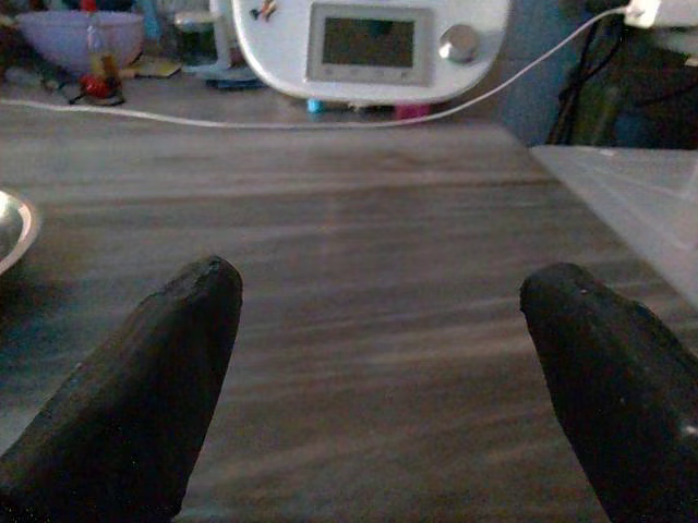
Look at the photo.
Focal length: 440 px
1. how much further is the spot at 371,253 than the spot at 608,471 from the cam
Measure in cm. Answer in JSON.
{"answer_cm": 15.8}
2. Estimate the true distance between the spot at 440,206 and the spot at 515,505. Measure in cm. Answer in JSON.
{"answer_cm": 18.6}
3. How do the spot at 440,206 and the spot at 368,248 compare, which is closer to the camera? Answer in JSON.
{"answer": "spot at 368,248"}
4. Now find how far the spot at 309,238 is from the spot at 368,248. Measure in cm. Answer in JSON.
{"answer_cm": 3.3}
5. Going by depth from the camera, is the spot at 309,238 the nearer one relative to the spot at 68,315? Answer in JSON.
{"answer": false}
